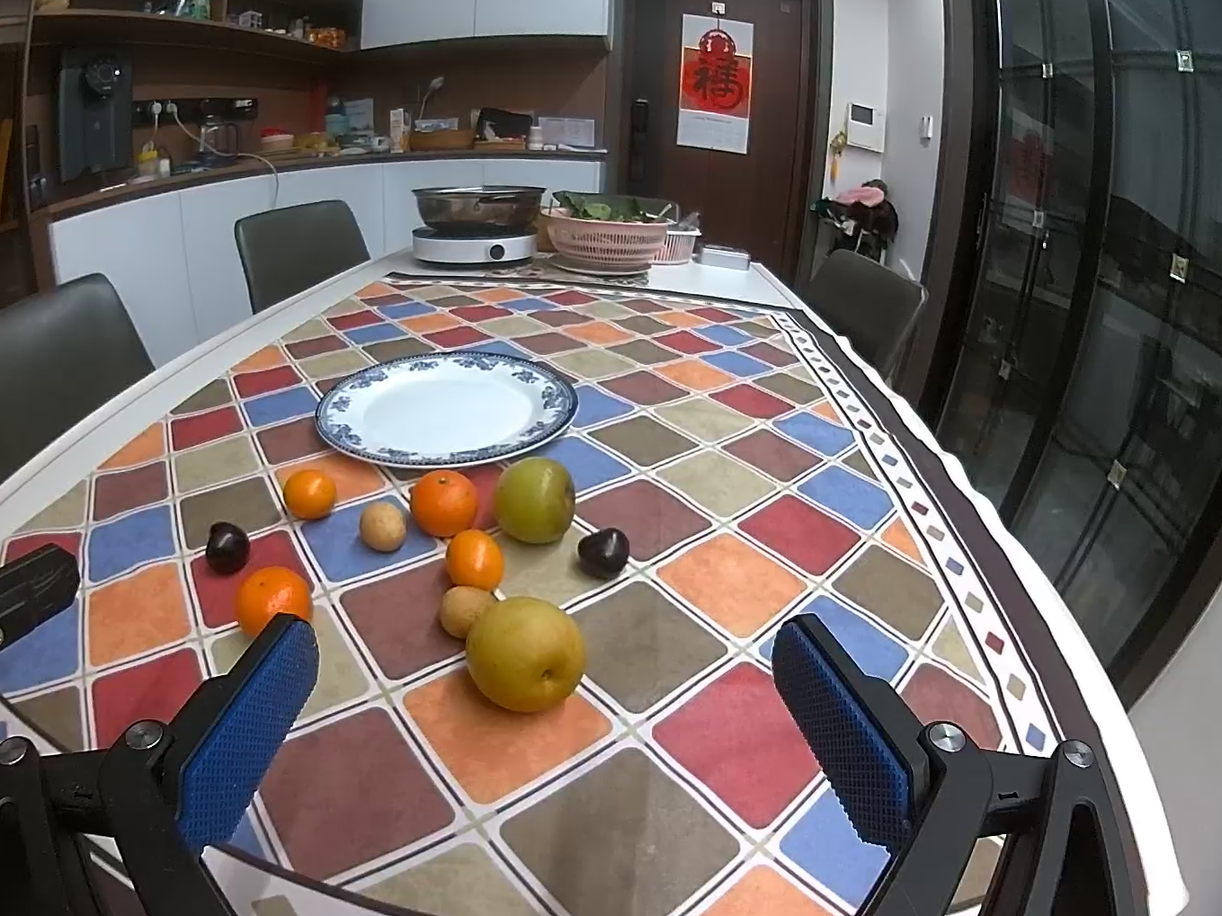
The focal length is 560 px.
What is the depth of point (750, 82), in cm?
199.2
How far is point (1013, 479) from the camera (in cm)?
118.2
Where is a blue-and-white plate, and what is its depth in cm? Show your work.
Location: (459, 407)
Opposite edges: (316, 418), (576, 400)
Apparent size = √((576 - 316)² + (418 - 400)²) = 261 px
Actual size ≈ 21.6 cm
Depth = focal length · actual size / apparent size = 560 · 21.6 / 261 = 46.3 cm
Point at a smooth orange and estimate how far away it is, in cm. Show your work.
Location: (444, 497)
Opposite edges: (444, 470), (444, 537)
Apparent size = 537 - 470 = 67 px
Actual size ≈ 3.8 cm
Depth = focal length · actual size / apparent size = 560 · 3.8 / 67 = 31.8 cm
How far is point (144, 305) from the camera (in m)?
0.977
